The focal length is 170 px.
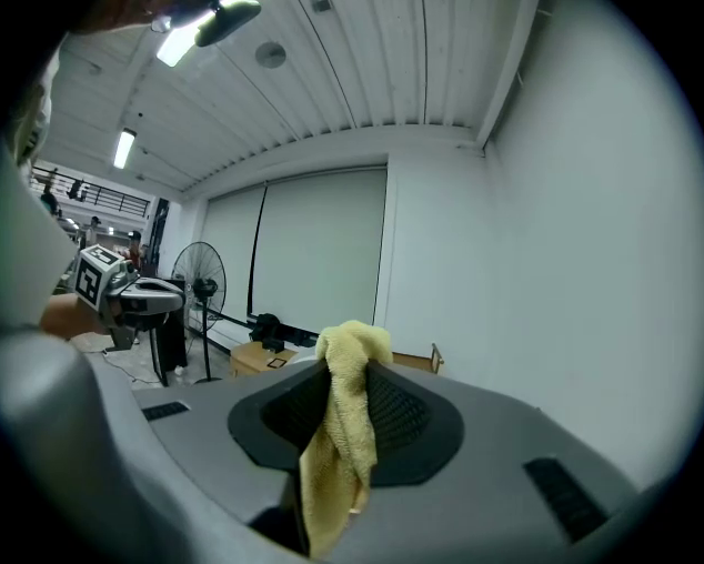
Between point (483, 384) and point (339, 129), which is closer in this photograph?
point (483, 384)

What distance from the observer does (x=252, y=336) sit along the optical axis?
5.428ft

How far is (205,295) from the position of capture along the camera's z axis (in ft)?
3.805

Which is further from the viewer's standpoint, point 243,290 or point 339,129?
point 243,290

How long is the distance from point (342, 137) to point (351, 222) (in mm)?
984

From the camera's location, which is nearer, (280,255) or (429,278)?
(429,278)

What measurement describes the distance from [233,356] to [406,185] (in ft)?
7.230

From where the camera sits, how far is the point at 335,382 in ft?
0.330

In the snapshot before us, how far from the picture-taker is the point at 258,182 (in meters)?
2.014

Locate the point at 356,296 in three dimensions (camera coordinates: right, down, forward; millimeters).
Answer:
(49, 149, 1647)

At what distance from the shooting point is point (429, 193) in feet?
4.300

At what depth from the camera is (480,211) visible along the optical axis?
1177mm

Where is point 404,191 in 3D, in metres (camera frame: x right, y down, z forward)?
(0.484, -0.829, 1.375)

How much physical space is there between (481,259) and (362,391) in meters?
1.549

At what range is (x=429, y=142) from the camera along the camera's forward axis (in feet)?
4.117

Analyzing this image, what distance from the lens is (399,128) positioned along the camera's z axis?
130.6 centimetres

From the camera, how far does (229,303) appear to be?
87.53 inches

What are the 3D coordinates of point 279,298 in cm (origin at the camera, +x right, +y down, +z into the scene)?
(-88.1, 19.7, 192.6)

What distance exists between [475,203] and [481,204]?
5.3cm

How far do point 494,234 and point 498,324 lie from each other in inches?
29.79

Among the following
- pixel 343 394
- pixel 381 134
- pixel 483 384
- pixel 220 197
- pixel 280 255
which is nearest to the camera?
pixel 343 394

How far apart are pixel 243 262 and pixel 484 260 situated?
2.814 meters

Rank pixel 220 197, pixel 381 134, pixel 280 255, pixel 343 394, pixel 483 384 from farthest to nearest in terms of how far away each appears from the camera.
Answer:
pixel 220 197 > pixel 280 255 > pixel 381 134 > pixel 483 384 > pixel 343 394
